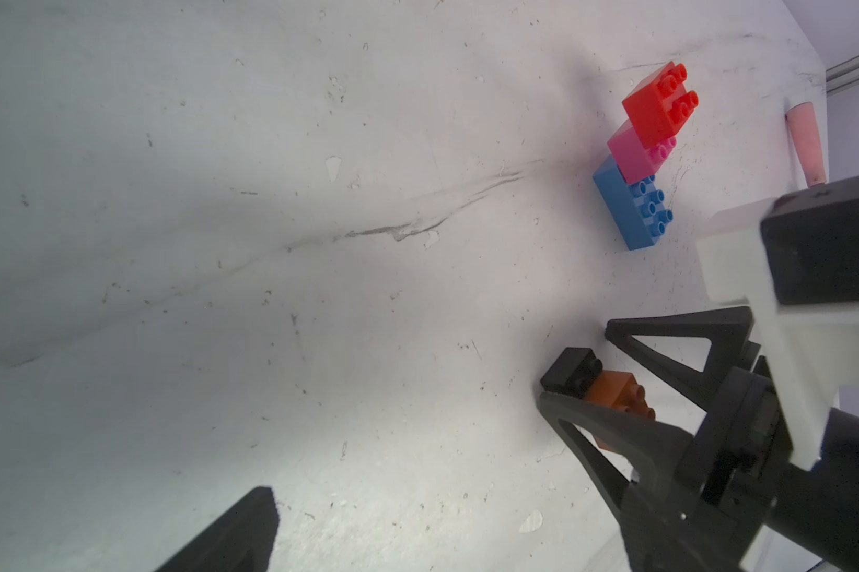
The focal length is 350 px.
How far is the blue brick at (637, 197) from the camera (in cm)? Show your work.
Real size ~ 3.6 cm
Opposite edges: (610, 211), (655, 188)
Size in pixels = sqrt((655 - 610)**2 + (211 - 188)**2) = 51 px
Depth = focal length * real size / size in pixels = 350 * 3.6 / 51 = 24.7 cm
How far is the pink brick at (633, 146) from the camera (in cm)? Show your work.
Real size ~ 3.4 cm
Opposite edges: (616, 132), (659, 167)
Size in pixels = sqrt((659 - 616)**2 + (167 - 132)**2) = 55 px
Depth = focal length * real size / size in pixels = 350 * 3.4 / 55 = 21.6 cm
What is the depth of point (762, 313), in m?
0.130
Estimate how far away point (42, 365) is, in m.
0.109
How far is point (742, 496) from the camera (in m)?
0.141
